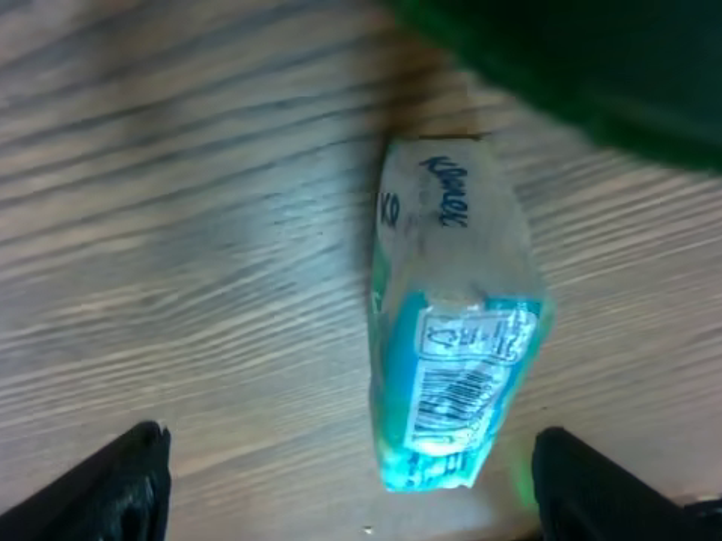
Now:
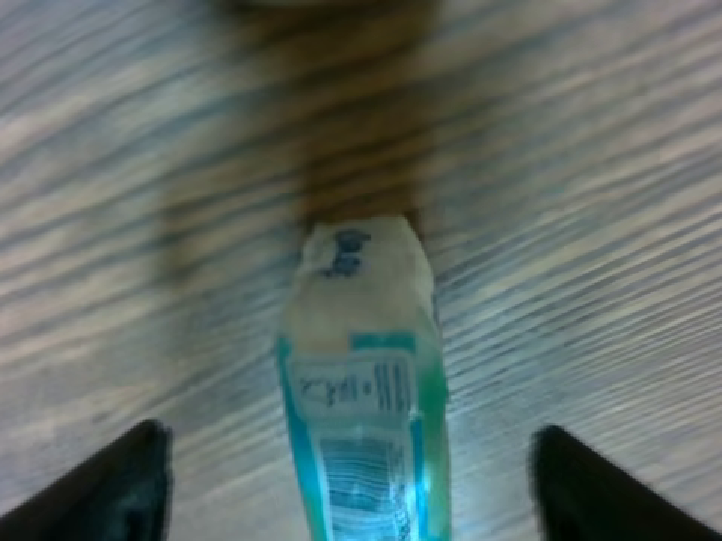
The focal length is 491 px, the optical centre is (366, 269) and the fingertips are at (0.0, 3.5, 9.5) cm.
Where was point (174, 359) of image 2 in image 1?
[228, 253]
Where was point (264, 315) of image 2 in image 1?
[323, 219]
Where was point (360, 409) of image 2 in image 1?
[473, 351]
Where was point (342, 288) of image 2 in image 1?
[460, 240]
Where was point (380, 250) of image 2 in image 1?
[481, 195]
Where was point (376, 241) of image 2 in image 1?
[473, 181]
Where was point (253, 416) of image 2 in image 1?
[298, 304]
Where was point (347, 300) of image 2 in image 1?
[469, 255]
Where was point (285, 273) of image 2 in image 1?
[352, 181]
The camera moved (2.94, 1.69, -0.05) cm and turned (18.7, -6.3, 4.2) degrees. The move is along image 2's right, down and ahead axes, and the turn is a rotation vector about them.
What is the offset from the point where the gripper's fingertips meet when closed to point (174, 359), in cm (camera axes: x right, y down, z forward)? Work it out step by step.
Match in image 1: (228, 253)
Lens distortion: small
Corrected for the turn = (228, 253) rotated by (-18.7, 6.3, -4.2) degrees = (285, 425)
Disparity in x = 285 − 174 = 111 px
Pixels from centre = 285 − 366 = -81 px
Depth = (focal length × move right − pixels from centre × move ahead) / disparity = (491 × 2.94 − (-81) × (-0.05)) / 111 = (1443.54 − 4.05) / 111 = 1439.49 / 111 = 13.0 cm
Right of the camera = (x − centre x) × depth / focal length = (174 − 366) × 13.0 / 491 = -5.1 cm
Down from the camera = (y − centre y) × depth / focal length = (359 − 269) × 13.0 / 491 = 2.4 cm
From the fingertips = (right, down, depth) − fingertips = (-5.1, 2.4, 13.0) − (0.0, 3.5, 9.5) = (-5.1, -1.1, 3.5) cm
Would closing now pinch that exact spot? no
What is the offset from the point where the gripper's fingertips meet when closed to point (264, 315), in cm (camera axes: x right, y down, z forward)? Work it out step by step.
Match in image 1: (323, 219)
Lens distortion: small
Corrected for the turn = (323, 219) rotated by (-18.7, 6.3, -4.2) degrees = (380, 383)
Disparity in x = 380 − 264 = 116 px
Pixels from centre = 380 − 366 = 14 px
Depth = (focal length × move right − pixels from centre × move ahead) / disparity = (491 × 2.94 − 14 × (-0.05)) / 116 = (1443.54 − (-0.7)) / 116 = 1444.24 / 116 = 12.5 cm
Right of the camera = (x − centre x) × depth / focal length = (264 − 366) × 12.5 / 491 = -2.6 cm
Down from the camera = (y − centre y) × depth / focal length = (315 − 269) × 12.5 / 491 = 1.2 cm
From the fingertips = (right, down, depth) − fingertips = (-2.6, 1.2, 12.5) − (0.0, 3.5, 9.5) = (-2.6, -2.3, 3.0) cm
Would closing now pinch that exact spot? no
